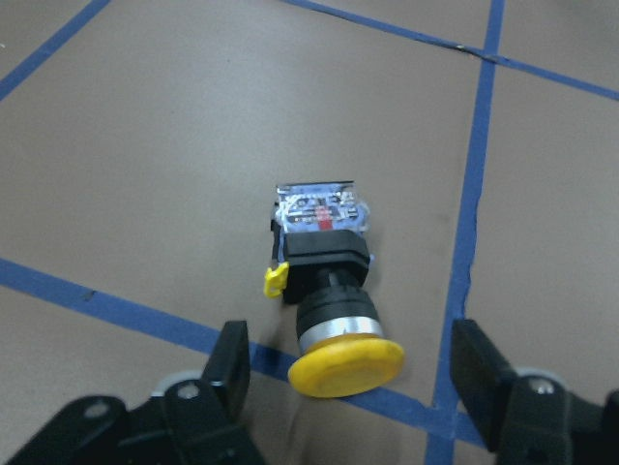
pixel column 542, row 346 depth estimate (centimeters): 18.4
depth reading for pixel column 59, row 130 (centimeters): 21.6
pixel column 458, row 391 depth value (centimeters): 14.7
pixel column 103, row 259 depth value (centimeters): 18.1
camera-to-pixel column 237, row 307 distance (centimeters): 17.6
